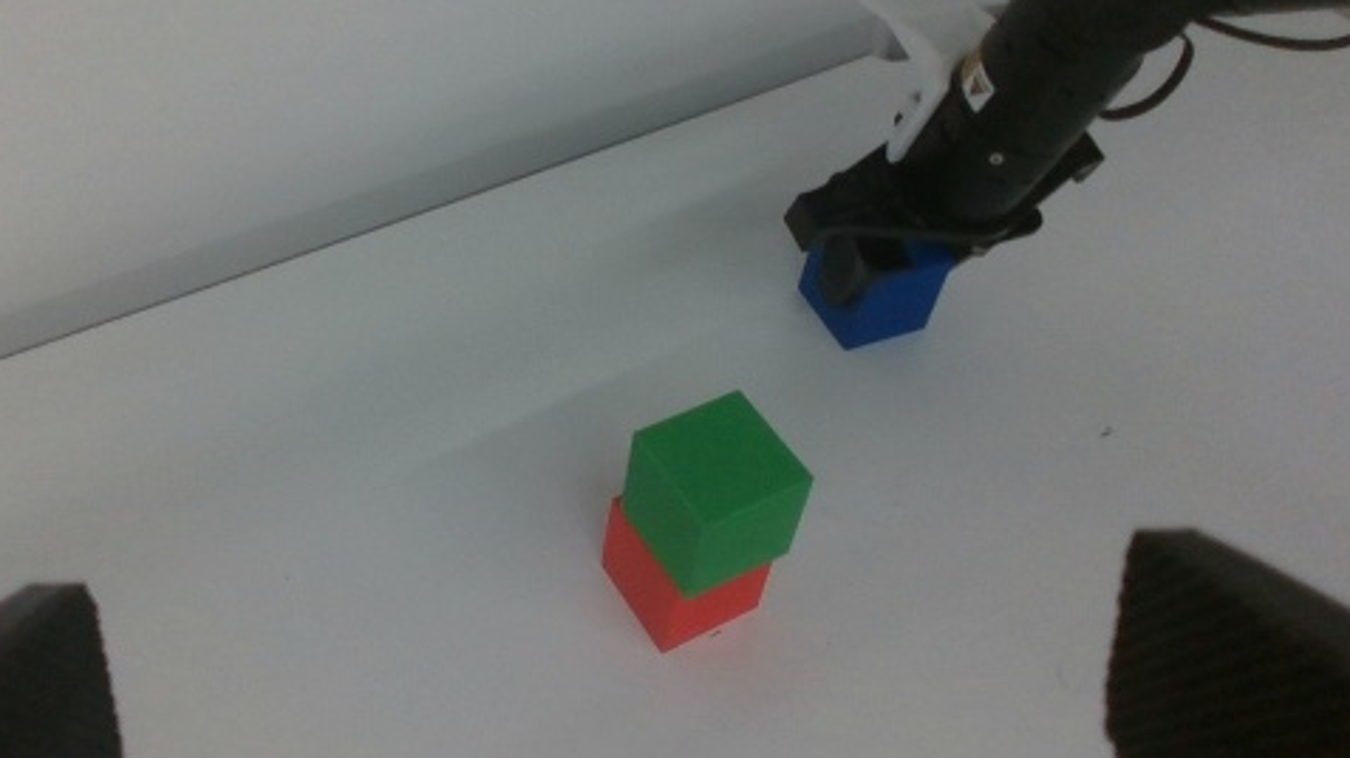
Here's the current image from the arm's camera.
Along the camera's viewing axis, the green cube is 47.0 cm out.
Width-wise, the green cube comes in at 6.5 cm.
